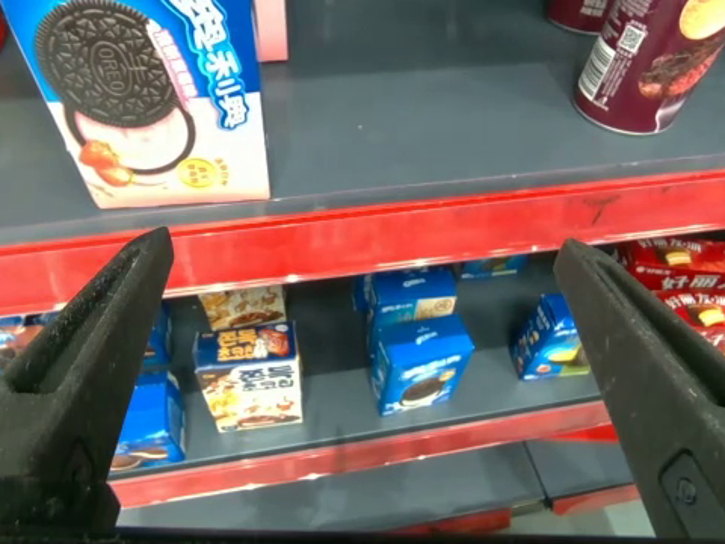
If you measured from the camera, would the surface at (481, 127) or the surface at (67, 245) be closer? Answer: the surface at (67, 245)
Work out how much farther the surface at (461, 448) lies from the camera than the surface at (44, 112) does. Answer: 369 millimeters
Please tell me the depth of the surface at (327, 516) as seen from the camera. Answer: 911 millimeters
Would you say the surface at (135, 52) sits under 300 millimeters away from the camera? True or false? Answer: true
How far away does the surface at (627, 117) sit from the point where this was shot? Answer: 327 millimeters
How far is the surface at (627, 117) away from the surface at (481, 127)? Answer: 92 millimeters
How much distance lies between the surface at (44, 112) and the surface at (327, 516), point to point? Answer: 837 millimeters
